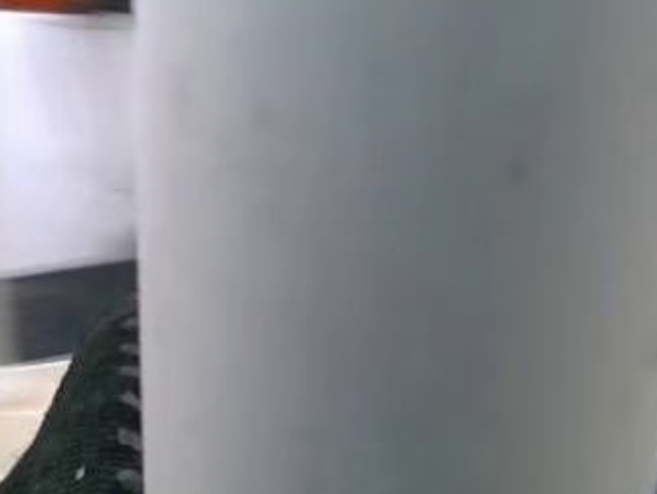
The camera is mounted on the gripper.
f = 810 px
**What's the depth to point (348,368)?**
5.8 cm

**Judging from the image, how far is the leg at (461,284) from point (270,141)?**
1.6 cm

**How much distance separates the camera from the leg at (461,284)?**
5.7 cm

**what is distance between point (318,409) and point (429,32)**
2.7 cm

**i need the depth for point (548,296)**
5.8 cm

